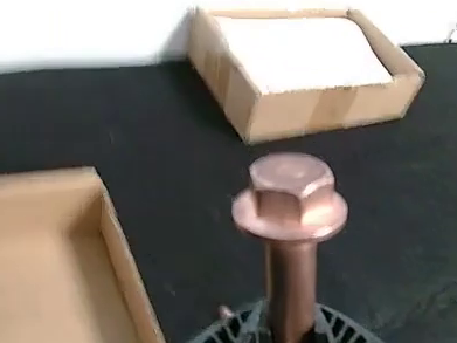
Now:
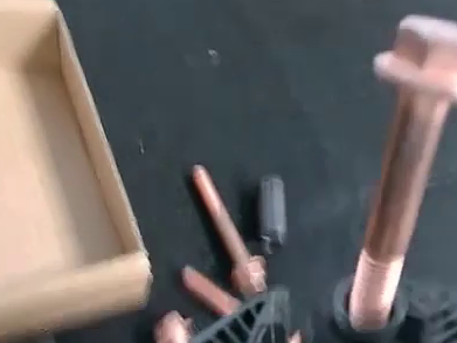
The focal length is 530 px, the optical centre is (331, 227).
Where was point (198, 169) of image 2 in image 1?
[222, 309]
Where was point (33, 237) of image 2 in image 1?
out of view
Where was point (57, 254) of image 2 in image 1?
out of view
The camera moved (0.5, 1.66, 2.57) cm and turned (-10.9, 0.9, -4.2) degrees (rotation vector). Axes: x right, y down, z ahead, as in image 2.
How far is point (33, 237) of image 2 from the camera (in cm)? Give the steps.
In image 1: out of view, so can't triangulate
Depth by eye ~ 25.3 cm
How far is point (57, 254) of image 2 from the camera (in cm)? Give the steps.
In image 1: out of view, so can't triangulate
Depth by eye ~ 25.4 cm
